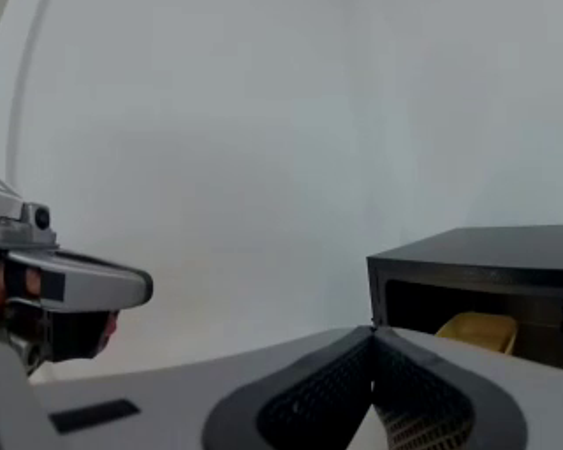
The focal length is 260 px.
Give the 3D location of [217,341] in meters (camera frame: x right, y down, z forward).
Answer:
(-0.168, 0.286, 0.668)

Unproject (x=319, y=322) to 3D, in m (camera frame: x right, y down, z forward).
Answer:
(0.101, 0.293, 0.780)

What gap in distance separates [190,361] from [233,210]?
38.0 centimetres

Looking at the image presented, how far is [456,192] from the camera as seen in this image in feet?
1.924

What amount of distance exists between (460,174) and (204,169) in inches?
25.55

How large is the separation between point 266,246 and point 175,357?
35.0 cm

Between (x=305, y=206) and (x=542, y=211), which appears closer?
(x=542, y=211)

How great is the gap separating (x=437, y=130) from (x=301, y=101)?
1.362ft

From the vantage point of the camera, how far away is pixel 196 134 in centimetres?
65.6

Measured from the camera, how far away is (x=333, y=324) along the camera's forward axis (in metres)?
0.799

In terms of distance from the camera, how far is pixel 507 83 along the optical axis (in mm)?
413

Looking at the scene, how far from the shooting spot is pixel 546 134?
358 mm

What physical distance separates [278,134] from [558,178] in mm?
720

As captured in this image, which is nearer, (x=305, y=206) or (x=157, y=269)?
(x=157, y=269)

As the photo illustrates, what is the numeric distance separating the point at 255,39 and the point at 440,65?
0.545 m

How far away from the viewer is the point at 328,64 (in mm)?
808

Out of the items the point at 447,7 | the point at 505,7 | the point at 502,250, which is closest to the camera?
the point at 502,250

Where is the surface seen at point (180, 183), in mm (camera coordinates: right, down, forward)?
(-239, -93, 644)

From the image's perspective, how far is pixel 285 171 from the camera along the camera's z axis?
0.749 meters

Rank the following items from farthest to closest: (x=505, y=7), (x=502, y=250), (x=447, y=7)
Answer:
(x=447, y=7)
(x=505, y=7)
(x=502, y=250)

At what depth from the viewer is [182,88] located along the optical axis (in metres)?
0.638

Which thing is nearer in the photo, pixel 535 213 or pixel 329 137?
pixel 535 213

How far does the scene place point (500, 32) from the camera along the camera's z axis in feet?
1.301
